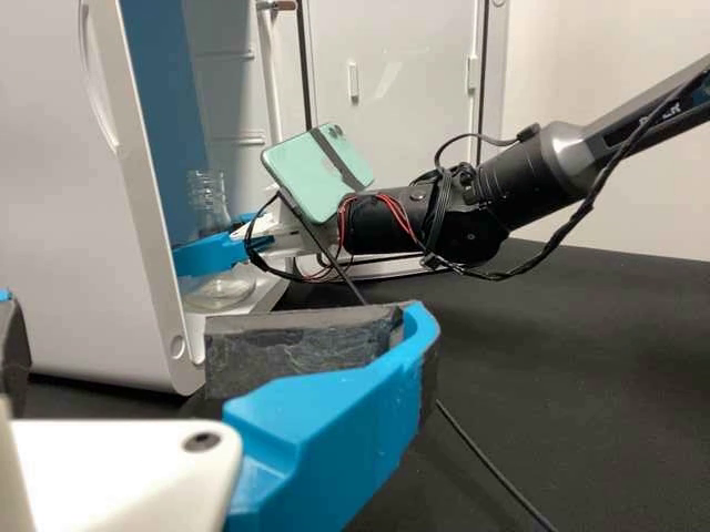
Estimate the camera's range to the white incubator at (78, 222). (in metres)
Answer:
It's roughly 0.360m from the lens.
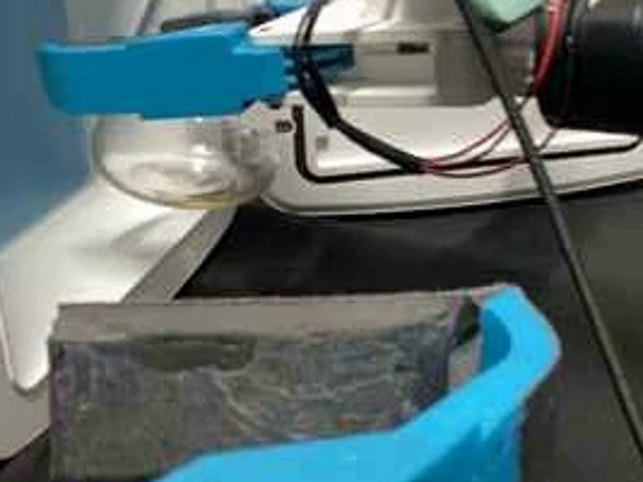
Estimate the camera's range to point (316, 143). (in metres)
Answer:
It's roughly 0.598m from the lens.
